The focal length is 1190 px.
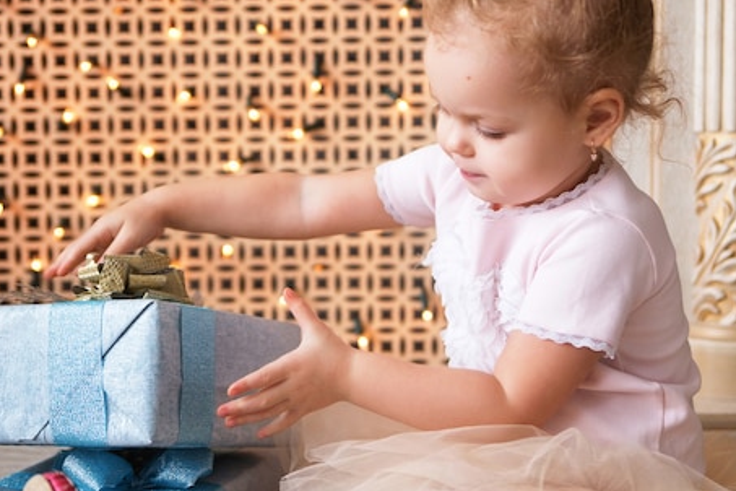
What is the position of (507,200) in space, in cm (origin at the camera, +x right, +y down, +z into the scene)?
(12, -4, 103)

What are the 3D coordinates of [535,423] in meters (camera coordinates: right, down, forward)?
(0.14, 0.15, 0.98)

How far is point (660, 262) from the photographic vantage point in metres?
1.02

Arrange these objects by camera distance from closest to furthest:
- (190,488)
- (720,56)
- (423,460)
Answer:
(423,460), (190,488), (720,56)

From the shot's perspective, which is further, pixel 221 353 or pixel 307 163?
pixel 307 163

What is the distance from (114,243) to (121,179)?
0.67m

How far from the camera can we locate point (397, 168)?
4.11ft

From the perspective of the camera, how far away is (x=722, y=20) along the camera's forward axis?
161cm

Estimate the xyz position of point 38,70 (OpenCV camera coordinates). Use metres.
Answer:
(-0.51, -0.27, 1.83)

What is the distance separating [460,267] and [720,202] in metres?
0.66

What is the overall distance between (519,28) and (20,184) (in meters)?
1.10

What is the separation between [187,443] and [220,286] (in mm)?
786

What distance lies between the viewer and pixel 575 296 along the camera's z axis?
98 cm

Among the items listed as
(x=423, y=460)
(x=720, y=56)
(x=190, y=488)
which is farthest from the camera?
(x=720, y=56)

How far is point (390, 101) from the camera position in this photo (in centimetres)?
184

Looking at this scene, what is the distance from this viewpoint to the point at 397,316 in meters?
1.85

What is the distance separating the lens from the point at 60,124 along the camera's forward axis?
72.3 inches

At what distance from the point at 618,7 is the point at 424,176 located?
0.31m

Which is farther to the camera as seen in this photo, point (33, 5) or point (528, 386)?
point (33, 5)

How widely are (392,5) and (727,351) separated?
70 centimetres

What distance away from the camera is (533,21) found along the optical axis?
96cm

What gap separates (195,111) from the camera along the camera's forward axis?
1840 millimetres

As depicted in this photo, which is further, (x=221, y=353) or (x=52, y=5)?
(x=52, y=5)
